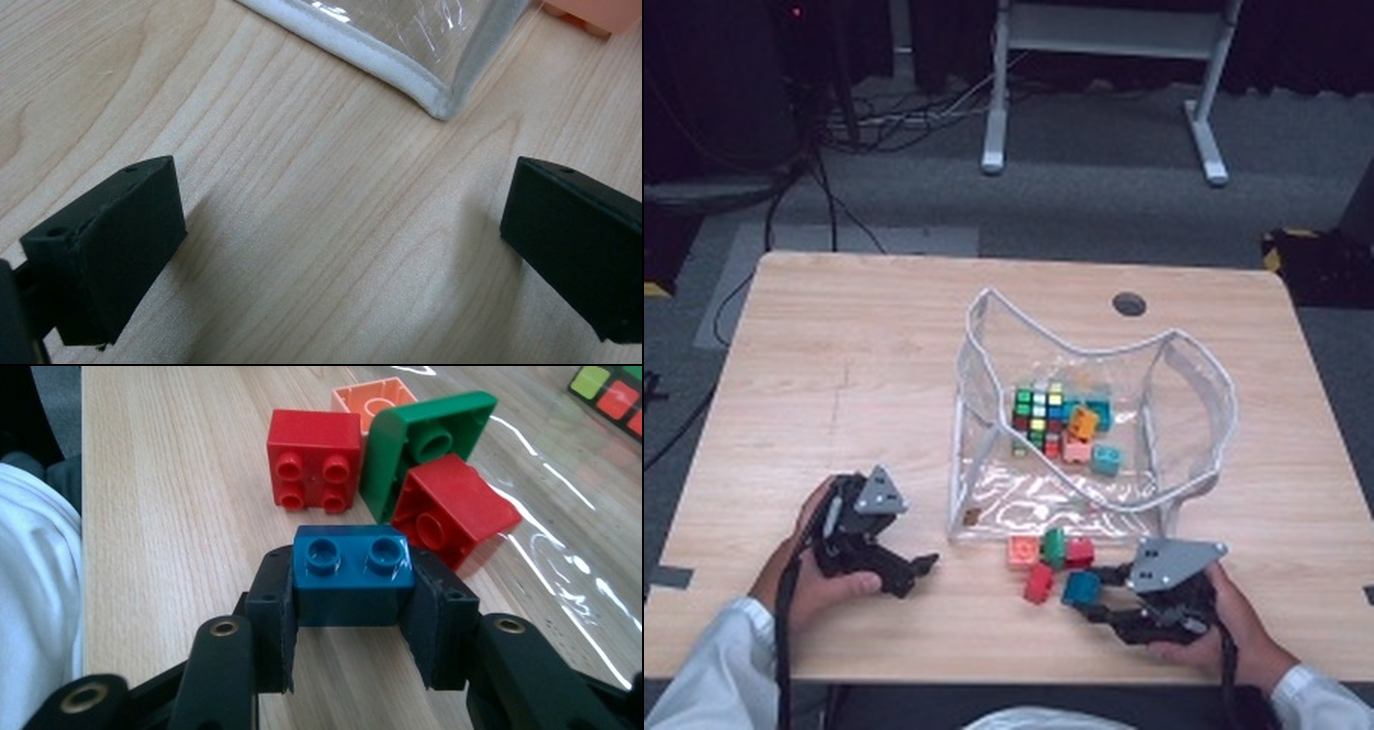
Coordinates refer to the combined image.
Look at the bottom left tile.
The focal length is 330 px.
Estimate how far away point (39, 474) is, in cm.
24.1
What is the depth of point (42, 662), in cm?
12.9
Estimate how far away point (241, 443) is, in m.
0.154
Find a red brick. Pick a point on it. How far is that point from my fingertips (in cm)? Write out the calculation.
Where the fingertips would meet: at (346, 573), depth: about 11.2 cm
Red brick: at (456, 511), depth: about 9.5 cm
Ahead = object depth - fingertip depth = 9.5 - 11.2 = -1.7 cm
Right of the fingertips: about 3.0 cm
Down from the fingertips: about -1.9 cm
Straight-line distance = sqrt(ahead^2 + right^2 + down^2) = sqrt((-1.7)^2 + 3.0^2 + (-1.9)^2) = 3.9 cm
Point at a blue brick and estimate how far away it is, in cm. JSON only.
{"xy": [351, 573], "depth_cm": 8.1}
